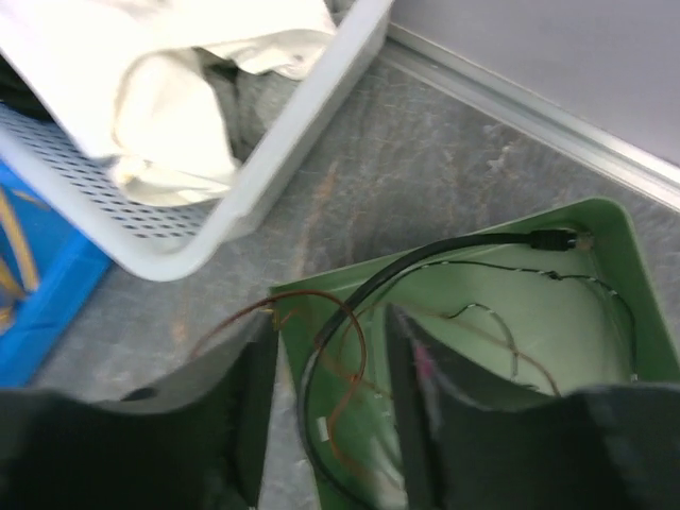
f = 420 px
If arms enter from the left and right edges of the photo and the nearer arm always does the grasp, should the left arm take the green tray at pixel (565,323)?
No
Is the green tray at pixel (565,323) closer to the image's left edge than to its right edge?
No
